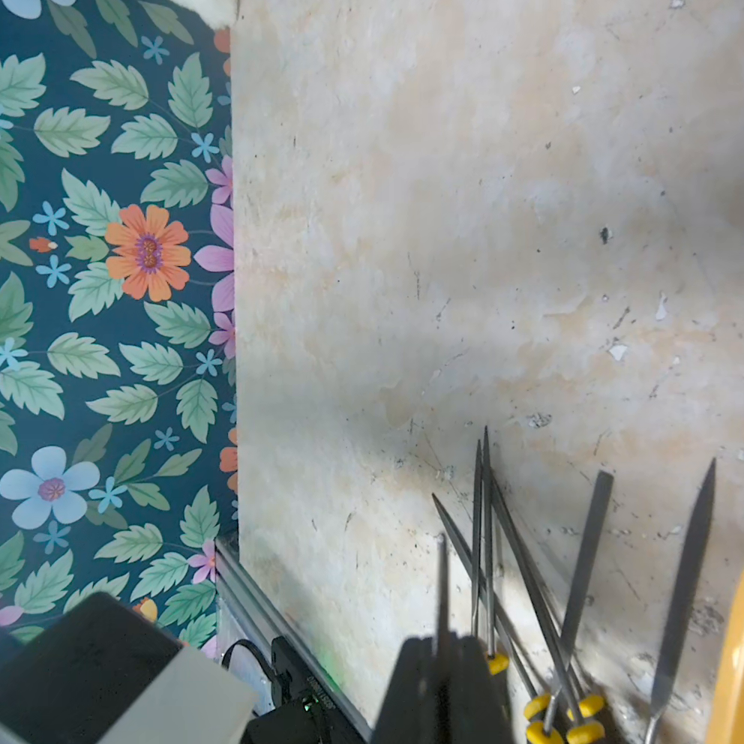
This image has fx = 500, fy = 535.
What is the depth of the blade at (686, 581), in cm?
19.8
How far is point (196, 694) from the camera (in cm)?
9.7
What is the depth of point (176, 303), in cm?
61.0
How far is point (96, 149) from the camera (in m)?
0.539
